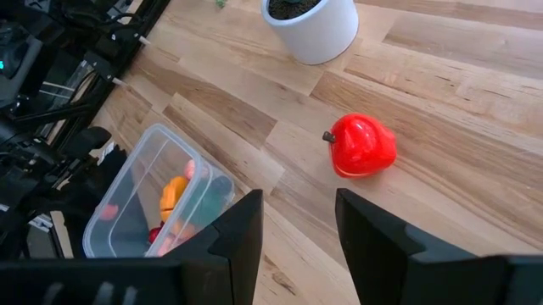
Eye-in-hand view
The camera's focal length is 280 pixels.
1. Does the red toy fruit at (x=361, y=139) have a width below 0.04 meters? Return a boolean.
false
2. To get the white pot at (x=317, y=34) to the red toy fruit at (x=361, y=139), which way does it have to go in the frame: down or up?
down
